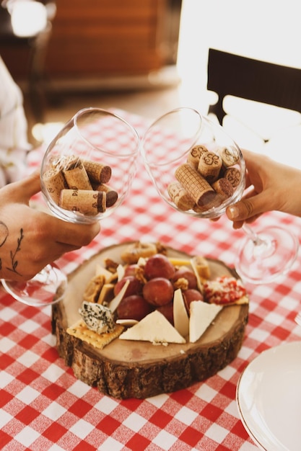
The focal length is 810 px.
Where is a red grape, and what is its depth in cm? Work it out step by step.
Position in the image: (133, 307)
Edges: (117, 310), (151, 306)
Size in the image = sqrt((151 - 117)^2 + (310 - 306)^2) = 34 px
Actual size: about 3.4 cm
Depth = focal length * actual size / size in the image = 810 * 3.4 / 34 = 81.0 cm
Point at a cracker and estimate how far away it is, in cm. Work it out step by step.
Position in the image: (93, 336)
Edges: (66, 331), (117, 337)
Size in the image = sqrt((117 - 66)^2 + (337 - 331)^2) = 51 px
Actual size: about 5.0 cm
Depth = focal length * actual size / size in the image = 810 * 5.0 / 51 = 79.4 cm
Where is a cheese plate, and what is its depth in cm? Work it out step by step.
Position in the image: (146, 356)
Edges: (53, 333), (238, 349)
Size in the image = sqrt((238 - 53)^2 + (349 - 333)^2) = 186 px
Actual size: about 18.2 cm
Depth = focal length * actual size / size in the image = 810 * 18.2 / 186 = 79.3 cm
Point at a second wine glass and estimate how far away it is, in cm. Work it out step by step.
Position in the image: (211, 186)
Edges: (159, 118), (281, 274)
Size in the image = sqrt((281 - 159)^2 + (274 - 118)^2) = 198 px
Actual size: about 18.5 cm
Depth = focal length * actual size / size in the image = 810 * 18.5 / 198 = 75.7 cm
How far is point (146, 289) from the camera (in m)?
0.816
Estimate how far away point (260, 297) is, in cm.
92.0
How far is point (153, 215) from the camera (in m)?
1.064
